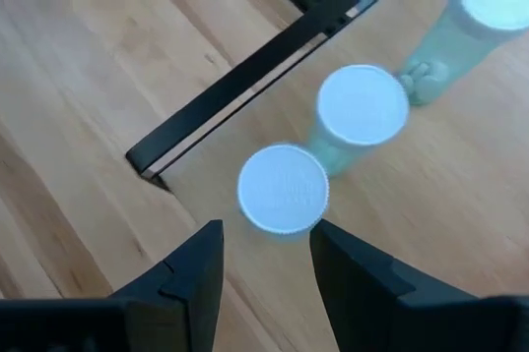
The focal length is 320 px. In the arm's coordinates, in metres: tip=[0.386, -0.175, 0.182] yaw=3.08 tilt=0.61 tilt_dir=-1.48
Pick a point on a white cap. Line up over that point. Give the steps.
White cap: at (283, 189)
Spot straight below the gripper: (272, 231)
Offset right in the image ≈ 0.002 m
Offset up in the image ≈ 0.010 m
Image right, in the arm's axes = (cos(yaw), sin(yaw)) = (cos(3.08), sin(3.08)) = (-0.998, 0.062)
Image up, in the arm's axes = (-sin(yaw), cos(yaw)) = (-0.062, -0.998)
Move = offset right * image right + offset up * image up = 0.002 * (-0.998, 0.062) + 0.010 * (-0.062, -0.998) = (-0.003, -0.010) m
Goal = tip + move = (0.386, -0.175) + (-0.003, -0.010) = (0.383, -0.185) m
Length of the move = sqrt((-0.003)^2 + (-0.010)^2) = 0.010 m
Lined up already (within 0.02 m)? 0.010 < 0.02, so yes
